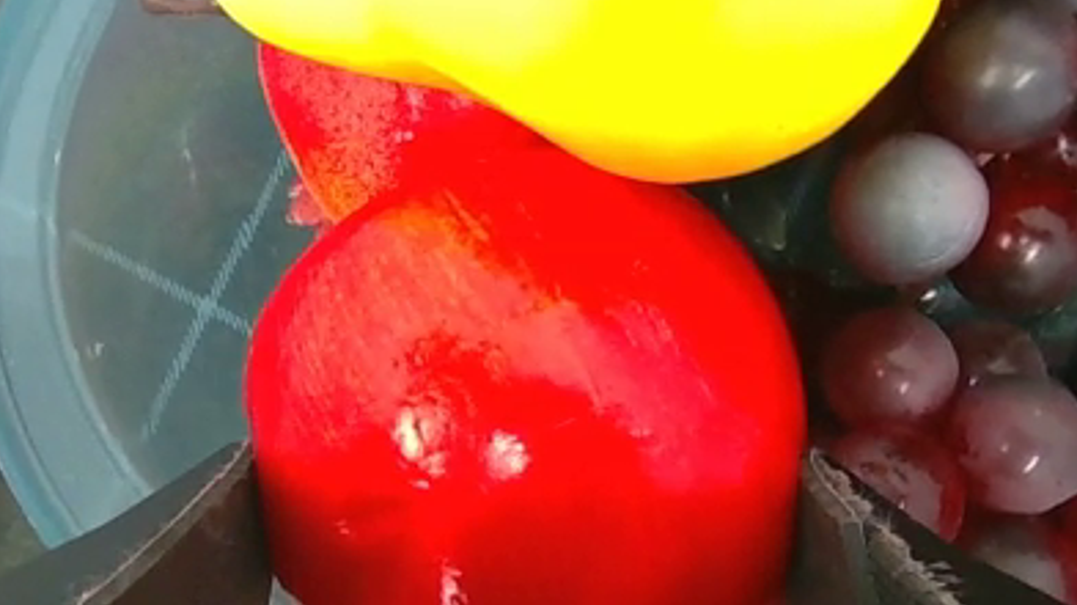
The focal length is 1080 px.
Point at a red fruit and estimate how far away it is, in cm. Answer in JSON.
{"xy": [528, 427], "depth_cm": 11.5}
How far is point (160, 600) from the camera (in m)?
0.106
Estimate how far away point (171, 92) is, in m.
0.241
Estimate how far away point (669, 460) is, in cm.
11.9
